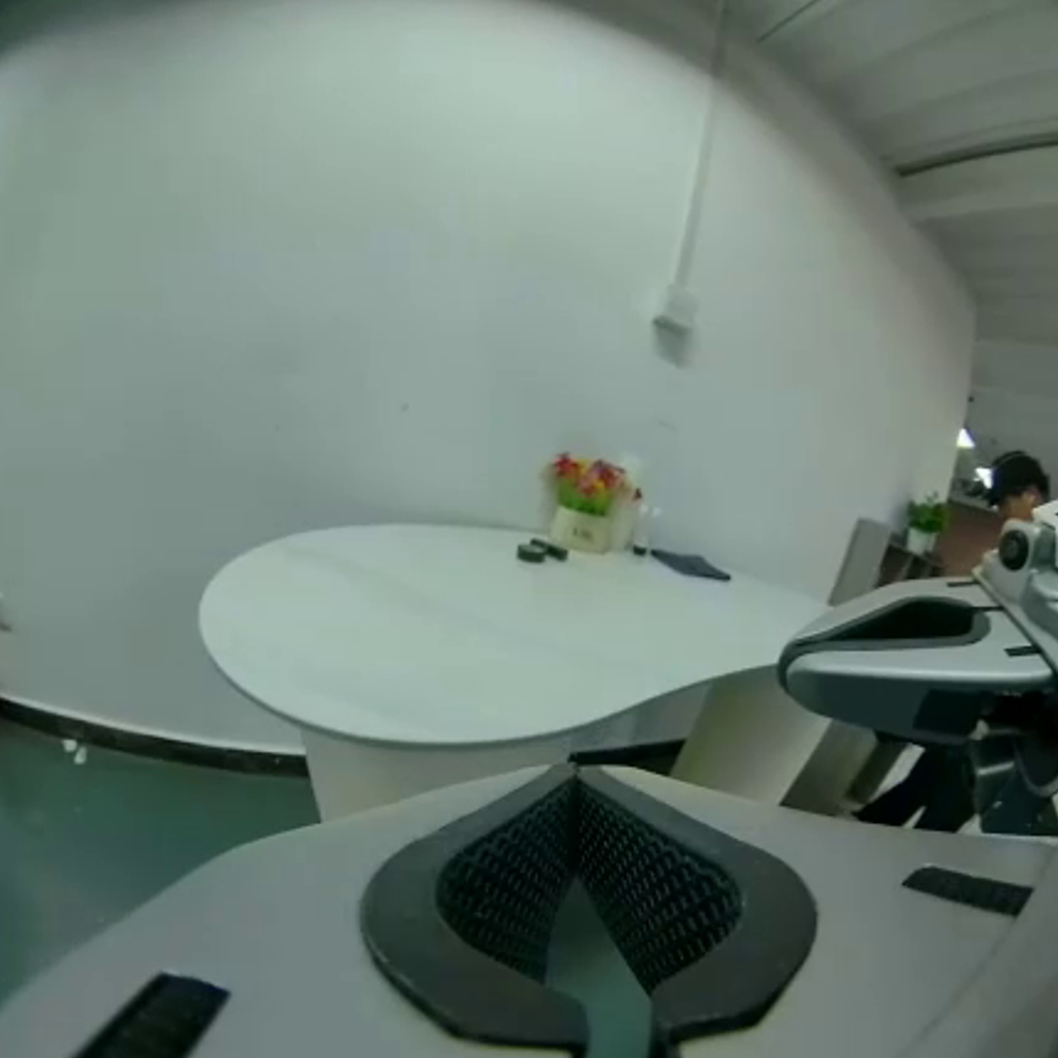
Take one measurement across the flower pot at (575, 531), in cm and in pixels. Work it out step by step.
Physical span ≈ 12.9 cm
Edge pixels: (551, 524), (611, 537)
Span in pixels = √((611 - 551)² + (537 - 524)²) = 61 px
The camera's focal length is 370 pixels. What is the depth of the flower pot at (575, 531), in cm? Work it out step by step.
Distance from the camera = focal length · physical span / span in pixels = 370 · 12.9 / 61 = 78.2 cm
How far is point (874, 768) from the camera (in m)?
1.34
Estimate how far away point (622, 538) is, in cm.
83.4
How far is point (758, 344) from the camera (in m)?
0.82
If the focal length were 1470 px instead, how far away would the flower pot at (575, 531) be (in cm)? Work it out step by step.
Distance from the camera = focal length · physical span / span in pixels = 1470 · 12.9 / 61 = 310.9 cm
